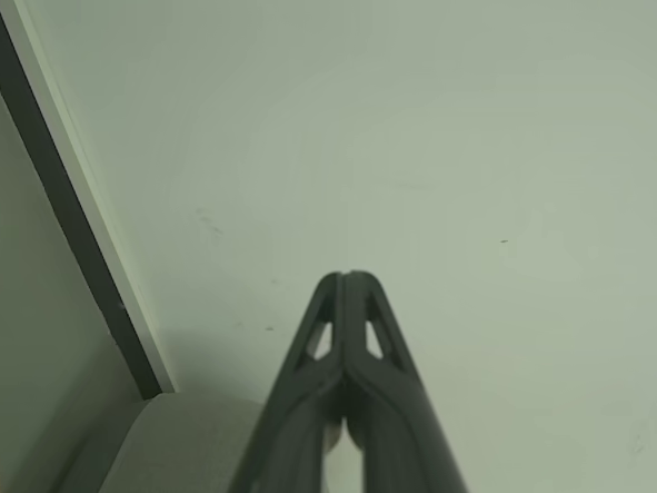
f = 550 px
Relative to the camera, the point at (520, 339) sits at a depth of 700 mm.
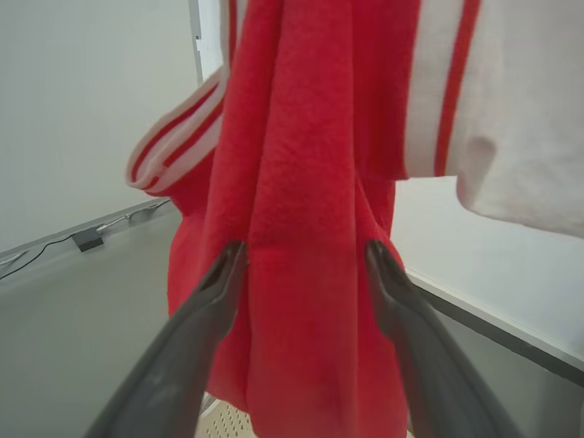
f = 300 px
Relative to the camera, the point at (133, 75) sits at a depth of 743 mm.
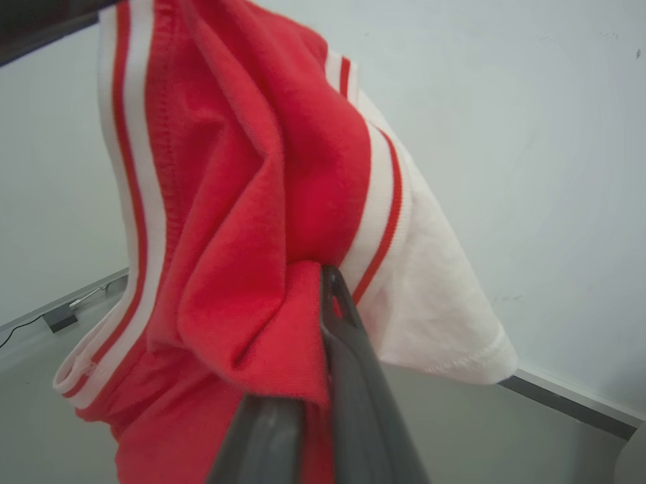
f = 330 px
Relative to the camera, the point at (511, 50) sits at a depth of 432 mm.
